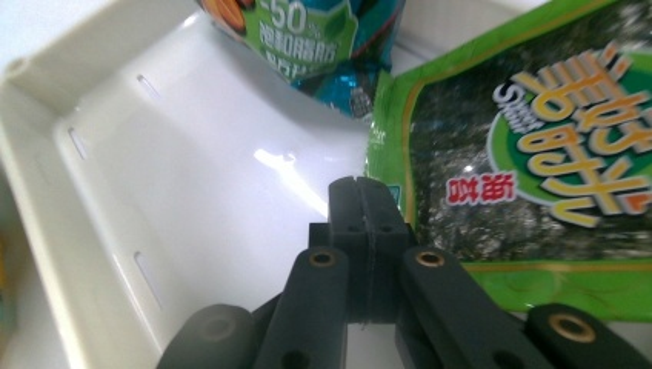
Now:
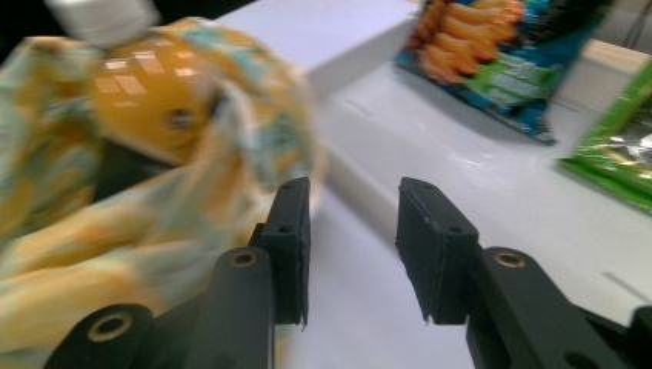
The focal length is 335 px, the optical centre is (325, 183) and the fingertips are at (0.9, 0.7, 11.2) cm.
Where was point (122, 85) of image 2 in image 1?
out of view
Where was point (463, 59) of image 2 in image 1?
[227, 1]
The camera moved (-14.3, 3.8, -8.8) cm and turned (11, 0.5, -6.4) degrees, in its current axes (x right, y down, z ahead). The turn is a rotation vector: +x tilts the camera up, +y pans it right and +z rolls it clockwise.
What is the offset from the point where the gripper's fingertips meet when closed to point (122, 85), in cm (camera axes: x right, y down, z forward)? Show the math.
Same point in image 1: out of view, so can't triangulate
Depth: about 14.3 cm
Right of the camera = (x - centre x) * depth / focal length = (122 - 325) * 14.3 / 335 = -8.7 cm
Down from the camera = (y - centre y) * depth / focal length = (85 - 183) * 14.3 / 335 = -4.2 cm
Offset = (right, down, depth) - fingertips = (-8.7, -4.2, 14.3) - (0.9, 0.7, 11.2) = (-9.6, -4.9, 3.1) cm
If I closed now, would that point be between the fingertips? no
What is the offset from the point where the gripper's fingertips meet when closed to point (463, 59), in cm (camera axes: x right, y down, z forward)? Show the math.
Same point in image 1: (227, 1)
Lens distortion: small
Corrected for the turn = (227, 1) rotated by (-11, -0.5, 6.4) degrees = (248, 68)
Parallax in x = 248 - 463 = -215 px
Pixels from centre = 248 - 325 = -77 px
Depth = (focal length * move right - pixels from centre * move ahead) / parallax = (335 * (-14.3) - (-77) * (-8.8)) / (-215) = (-4790.5 - 677.6) / (-215) = -5468.1 / (-215) = 25.4 cm
Right of the camera: about 10.6 cm
Down from the camera: about -9.5 cm
Offset = (right, down, depth) - fingertips = (10.6, -9.5, 25.4) - (0.9, 0.7, 11.2) = (9.7, -10.2, 14.2) cm
If I closed now, would that point be between the fingertips? no
